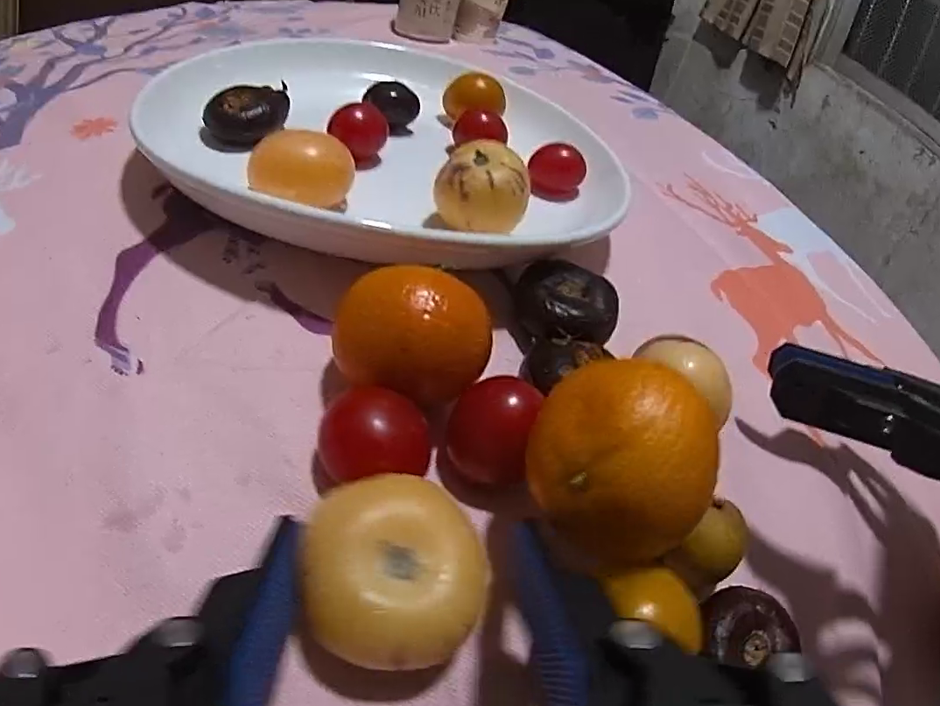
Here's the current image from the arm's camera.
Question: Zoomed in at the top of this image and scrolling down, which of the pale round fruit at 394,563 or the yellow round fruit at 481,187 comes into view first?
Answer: the yellow round fruit

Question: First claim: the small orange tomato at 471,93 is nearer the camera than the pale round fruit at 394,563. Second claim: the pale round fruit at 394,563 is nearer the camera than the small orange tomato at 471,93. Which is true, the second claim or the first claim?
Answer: the second claim

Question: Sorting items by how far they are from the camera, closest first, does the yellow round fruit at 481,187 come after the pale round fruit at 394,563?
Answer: yes

